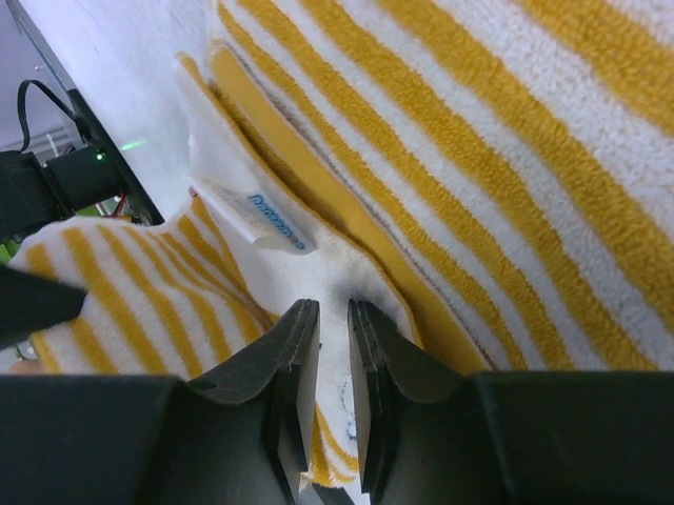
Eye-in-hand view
Of the surface at (302, 274) and the surface at (178, 114), the shallower in depth is the surface at (302, 274).
The distance from the camera to the surface at (231, 283) is 22.5 centimeters.
For the surface at (43, 283) versus the surface at (334, 160), closer to the camera is the surface at (334, 160).
In this image, the depth of the surface at (462, 276) is roughly 11.2 centimeters.
Seen from the camera, the surface at (579, 19) lies at a depth of 6.9 centimeters.
